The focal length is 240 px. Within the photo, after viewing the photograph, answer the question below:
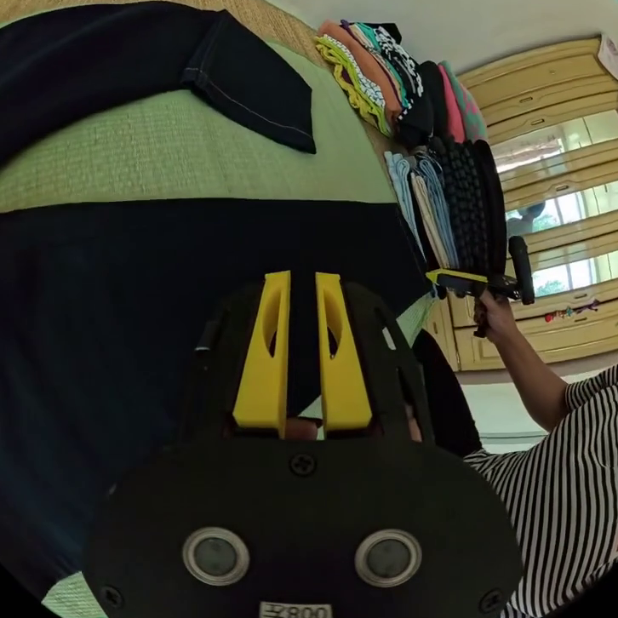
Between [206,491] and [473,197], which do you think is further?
[473,197]

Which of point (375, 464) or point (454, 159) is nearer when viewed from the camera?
point (375, 464)

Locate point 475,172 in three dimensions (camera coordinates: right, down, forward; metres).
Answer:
(0.507, -0.396, 0.541)

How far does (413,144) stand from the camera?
61.6 centimetres

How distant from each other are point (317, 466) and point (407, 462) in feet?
0.073

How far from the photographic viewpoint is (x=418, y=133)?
0.582m

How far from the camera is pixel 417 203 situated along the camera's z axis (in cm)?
67.2

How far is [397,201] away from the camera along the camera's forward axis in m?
0.672

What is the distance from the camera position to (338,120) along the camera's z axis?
49.0 cm

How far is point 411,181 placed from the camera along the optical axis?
2.158 ft

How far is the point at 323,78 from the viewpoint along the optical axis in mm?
486

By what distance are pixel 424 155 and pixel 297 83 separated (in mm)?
460

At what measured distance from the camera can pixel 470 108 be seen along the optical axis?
2.403 ft

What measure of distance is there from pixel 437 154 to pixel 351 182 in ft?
1.277

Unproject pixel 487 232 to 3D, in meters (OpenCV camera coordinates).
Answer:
(0.559, -0.223, 0.600)

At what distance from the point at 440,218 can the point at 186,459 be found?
2.680ft

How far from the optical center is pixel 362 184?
0.511 m

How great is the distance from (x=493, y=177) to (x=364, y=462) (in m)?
0.833

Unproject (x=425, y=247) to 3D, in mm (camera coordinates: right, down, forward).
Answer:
(379, -193, 708)

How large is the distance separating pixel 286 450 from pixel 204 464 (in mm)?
21

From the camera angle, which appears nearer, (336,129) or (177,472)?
(177,472)
